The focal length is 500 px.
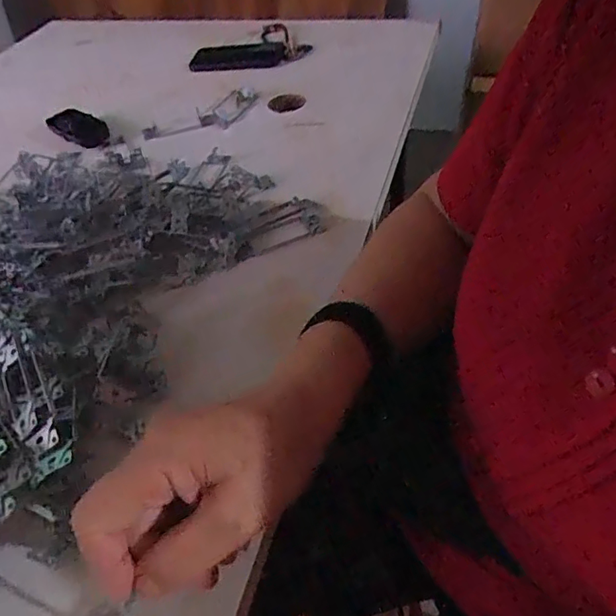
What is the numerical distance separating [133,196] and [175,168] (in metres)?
0.07

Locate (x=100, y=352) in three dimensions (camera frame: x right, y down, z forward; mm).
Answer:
(-179, 38, 428)

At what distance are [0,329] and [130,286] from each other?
0.13 m

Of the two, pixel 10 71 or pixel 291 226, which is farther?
pixel 10 71

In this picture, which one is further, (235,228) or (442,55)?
(442,55)

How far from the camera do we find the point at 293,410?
270 millimetres

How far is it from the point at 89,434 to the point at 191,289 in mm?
180

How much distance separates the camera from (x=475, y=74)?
0.87 meters

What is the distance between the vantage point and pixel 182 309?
49.2 centimetres

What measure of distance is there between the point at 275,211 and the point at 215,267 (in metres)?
0.10

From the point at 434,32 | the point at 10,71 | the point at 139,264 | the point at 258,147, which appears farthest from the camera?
the point at 10,71

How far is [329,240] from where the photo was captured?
0.55 meters

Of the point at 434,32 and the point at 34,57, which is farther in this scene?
the point at 34,57

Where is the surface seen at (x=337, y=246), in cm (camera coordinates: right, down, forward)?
(3.2, -6.8, 54.1)

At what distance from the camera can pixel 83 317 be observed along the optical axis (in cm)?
47.7

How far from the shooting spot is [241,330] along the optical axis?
478mm

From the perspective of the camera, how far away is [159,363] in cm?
44.3

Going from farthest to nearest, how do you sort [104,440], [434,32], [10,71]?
[10,71] → [434,32] → [104,440]

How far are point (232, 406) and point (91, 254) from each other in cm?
33.0

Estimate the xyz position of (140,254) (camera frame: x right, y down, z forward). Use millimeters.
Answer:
(-174, -55, 515)

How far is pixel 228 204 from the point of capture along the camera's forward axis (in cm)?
58.7

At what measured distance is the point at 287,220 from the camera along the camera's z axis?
0.56 metres

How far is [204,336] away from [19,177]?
407 millimetres
